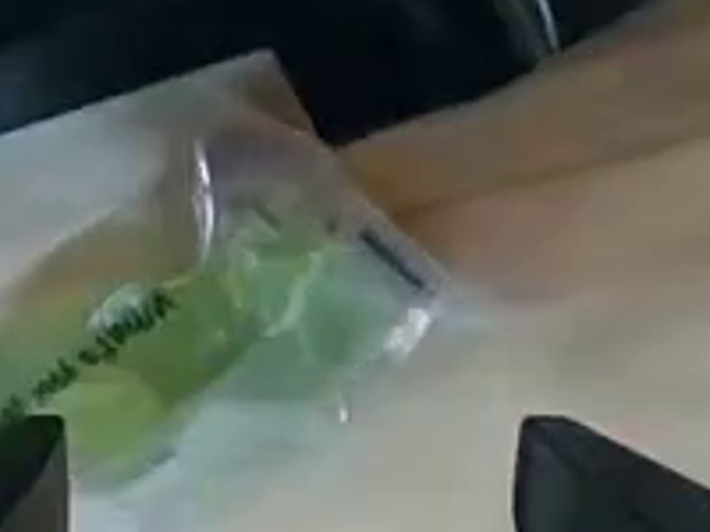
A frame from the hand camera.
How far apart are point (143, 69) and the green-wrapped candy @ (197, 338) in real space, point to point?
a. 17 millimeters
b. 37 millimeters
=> b.
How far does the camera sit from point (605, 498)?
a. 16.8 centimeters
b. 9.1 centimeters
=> b.
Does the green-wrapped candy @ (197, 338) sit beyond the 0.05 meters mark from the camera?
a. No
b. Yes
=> b.
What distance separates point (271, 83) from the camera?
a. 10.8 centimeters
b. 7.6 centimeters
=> a.
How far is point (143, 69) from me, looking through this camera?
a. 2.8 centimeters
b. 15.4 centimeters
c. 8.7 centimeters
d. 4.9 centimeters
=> c.
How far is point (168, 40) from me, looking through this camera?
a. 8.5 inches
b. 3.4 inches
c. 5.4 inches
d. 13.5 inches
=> b.
